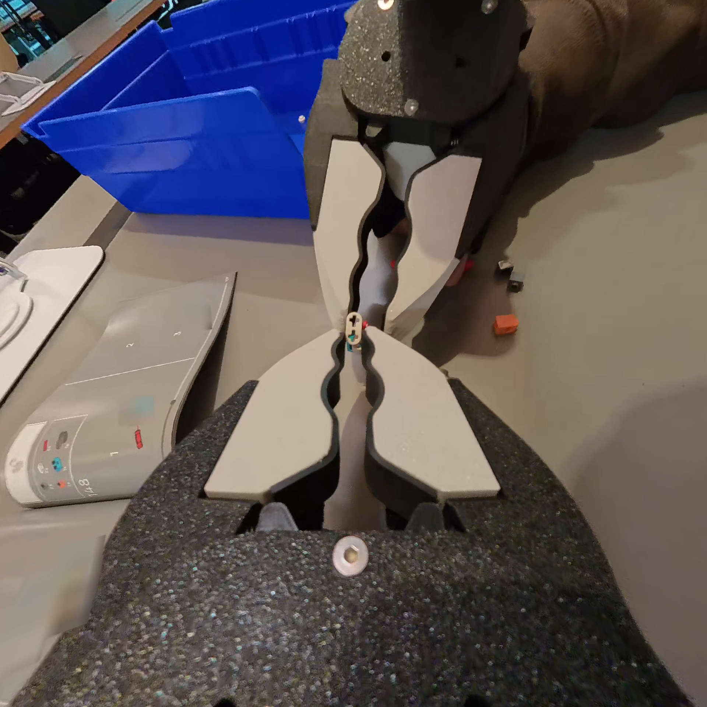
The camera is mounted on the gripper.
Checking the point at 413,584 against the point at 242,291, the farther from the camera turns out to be the point at 242,291.
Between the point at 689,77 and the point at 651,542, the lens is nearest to the point at 651,542.
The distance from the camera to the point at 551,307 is 17.5cm.
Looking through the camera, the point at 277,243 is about 26.9cm away.
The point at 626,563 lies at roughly 11.8cm from the camera.
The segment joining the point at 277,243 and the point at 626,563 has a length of 29.6cm.
